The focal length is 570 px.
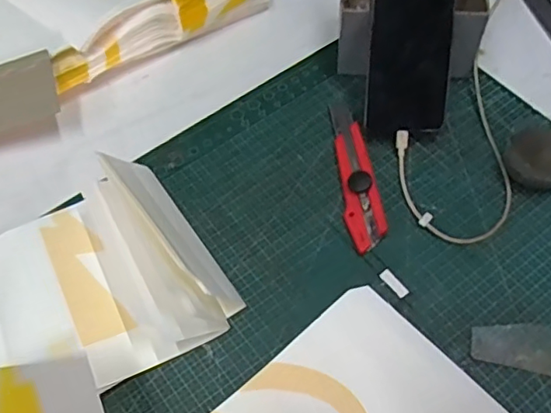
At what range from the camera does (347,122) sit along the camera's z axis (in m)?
0.571

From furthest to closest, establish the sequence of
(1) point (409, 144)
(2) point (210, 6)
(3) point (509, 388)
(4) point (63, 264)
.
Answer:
1. (2) point (210, 6)
2. (1) point (409, 144)
3. (4) point (63, 264)
4. (3) point (509, 388)

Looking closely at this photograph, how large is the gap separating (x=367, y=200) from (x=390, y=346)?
13.9cm

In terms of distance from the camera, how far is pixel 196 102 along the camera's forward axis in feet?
2.000

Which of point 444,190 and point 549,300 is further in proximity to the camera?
point 444,190

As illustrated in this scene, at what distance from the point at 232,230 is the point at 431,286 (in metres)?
0.182

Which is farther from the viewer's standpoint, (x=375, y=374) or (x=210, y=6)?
(x=210, y=6)

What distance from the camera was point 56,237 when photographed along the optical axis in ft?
1.667

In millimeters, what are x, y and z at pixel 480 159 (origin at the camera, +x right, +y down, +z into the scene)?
(198, -45, 554)

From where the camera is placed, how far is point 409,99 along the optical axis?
0.544m

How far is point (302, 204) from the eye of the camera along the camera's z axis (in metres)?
0.532

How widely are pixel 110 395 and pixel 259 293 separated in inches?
5.75

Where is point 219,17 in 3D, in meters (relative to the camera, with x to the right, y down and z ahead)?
(-0.062, -0.210, 0.646)

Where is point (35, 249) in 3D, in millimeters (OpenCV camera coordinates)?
(-213, 38, 498)

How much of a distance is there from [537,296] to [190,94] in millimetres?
394

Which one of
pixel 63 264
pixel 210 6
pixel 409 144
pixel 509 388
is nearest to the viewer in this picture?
pixel 509 388

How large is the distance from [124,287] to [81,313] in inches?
1.79

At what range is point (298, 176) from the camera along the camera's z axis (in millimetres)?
551

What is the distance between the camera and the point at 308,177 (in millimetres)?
549

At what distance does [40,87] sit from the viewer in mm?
588

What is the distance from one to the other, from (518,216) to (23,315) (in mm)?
442

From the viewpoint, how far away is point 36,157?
0.582 meters

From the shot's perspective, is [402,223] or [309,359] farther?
[402,223]
